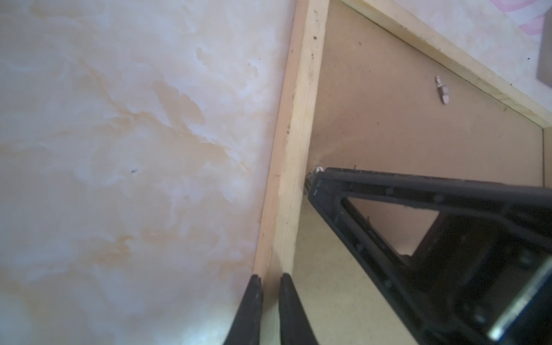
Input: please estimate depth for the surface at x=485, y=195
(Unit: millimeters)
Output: 65 mm.
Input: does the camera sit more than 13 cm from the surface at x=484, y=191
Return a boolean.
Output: False
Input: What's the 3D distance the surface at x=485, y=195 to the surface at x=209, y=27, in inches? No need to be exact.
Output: 6 in.
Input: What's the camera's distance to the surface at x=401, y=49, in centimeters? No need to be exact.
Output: 16 cm.
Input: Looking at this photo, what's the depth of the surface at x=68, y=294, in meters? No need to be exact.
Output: 0.08 m.
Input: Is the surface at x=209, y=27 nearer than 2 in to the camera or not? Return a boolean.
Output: False
